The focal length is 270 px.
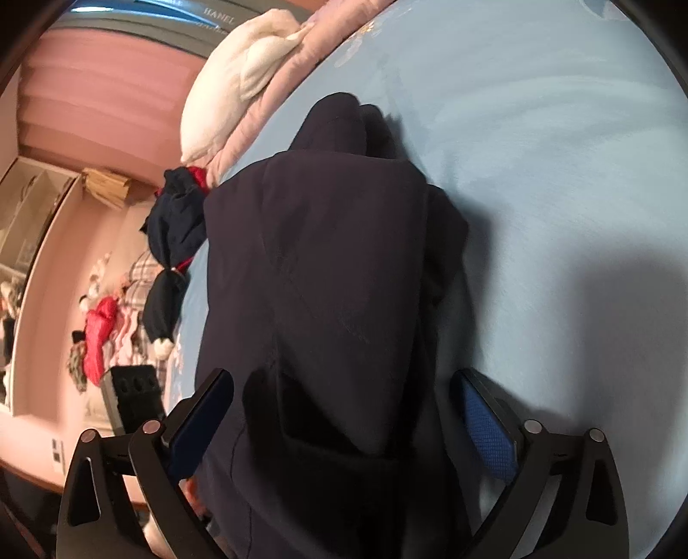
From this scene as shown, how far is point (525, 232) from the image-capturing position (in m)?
0.093

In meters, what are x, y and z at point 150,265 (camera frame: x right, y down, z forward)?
(-0.937, -0.146, 1.039)

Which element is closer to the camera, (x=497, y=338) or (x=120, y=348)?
(x=497, y=338)

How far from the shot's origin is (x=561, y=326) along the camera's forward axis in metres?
0.076

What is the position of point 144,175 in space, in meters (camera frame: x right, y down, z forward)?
(-1.295, -0.782, 1.238)

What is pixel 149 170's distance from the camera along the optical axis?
1.226 meters

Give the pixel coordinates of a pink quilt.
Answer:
(301,56)

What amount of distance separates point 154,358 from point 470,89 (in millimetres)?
1208

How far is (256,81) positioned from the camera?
448 mm

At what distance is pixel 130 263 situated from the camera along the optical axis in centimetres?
111.7

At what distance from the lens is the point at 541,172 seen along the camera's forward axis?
88mm

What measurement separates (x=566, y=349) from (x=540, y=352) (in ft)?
0.037

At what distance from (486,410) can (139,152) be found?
1.868m

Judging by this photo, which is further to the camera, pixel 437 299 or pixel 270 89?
pixel 270 89

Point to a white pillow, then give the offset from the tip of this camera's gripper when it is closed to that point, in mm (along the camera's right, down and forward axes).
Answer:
[232,86], offset (-266, -536, 317)

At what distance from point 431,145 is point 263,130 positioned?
551 mm

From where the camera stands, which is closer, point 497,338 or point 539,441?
point 539,441

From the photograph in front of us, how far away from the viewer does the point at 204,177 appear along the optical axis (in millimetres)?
705

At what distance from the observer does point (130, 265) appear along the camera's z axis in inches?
43.74
